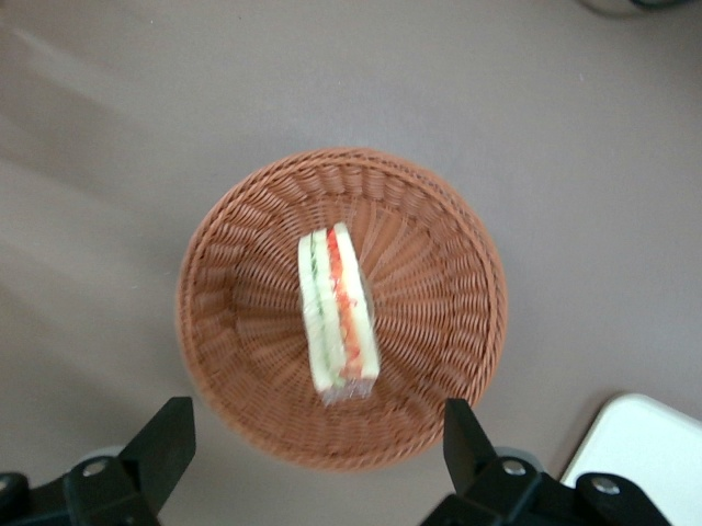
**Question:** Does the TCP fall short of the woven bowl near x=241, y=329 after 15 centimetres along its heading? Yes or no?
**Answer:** yes

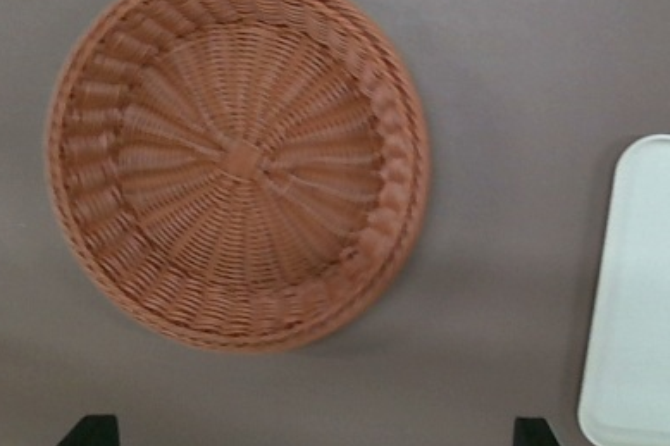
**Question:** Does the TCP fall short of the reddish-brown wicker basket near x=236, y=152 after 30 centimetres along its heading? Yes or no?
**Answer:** yes

